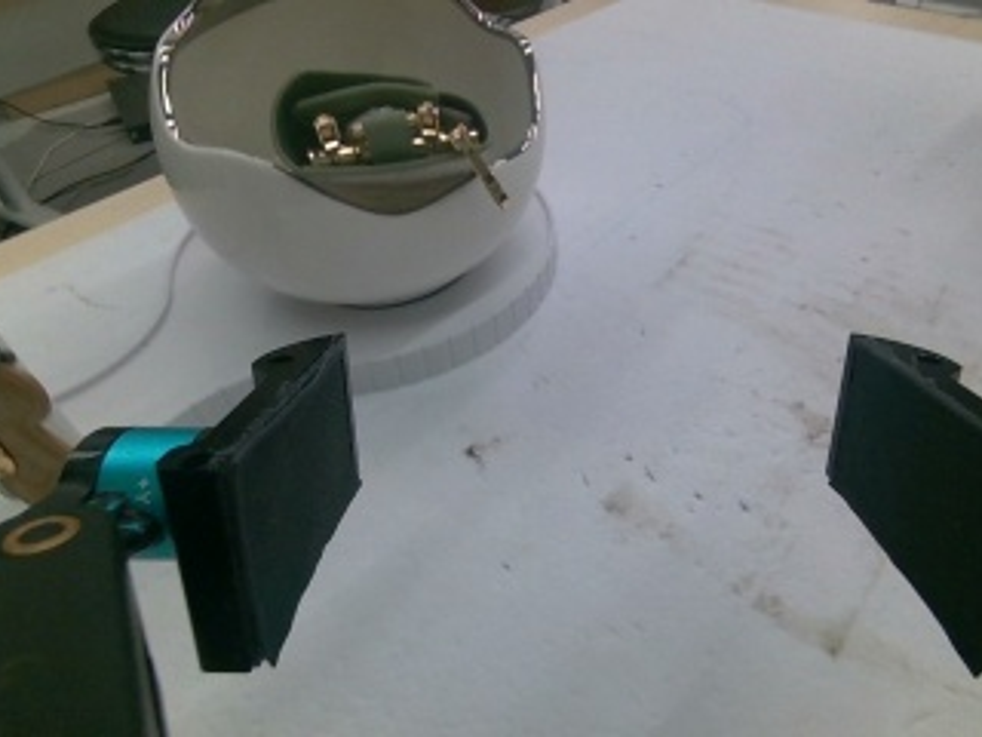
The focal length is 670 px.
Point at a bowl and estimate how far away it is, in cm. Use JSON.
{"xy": [348, 231], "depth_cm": 20.3}
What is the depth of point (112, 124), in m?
1.881
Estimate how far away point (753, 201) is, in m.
0.338
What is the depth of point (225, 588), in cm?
7.2
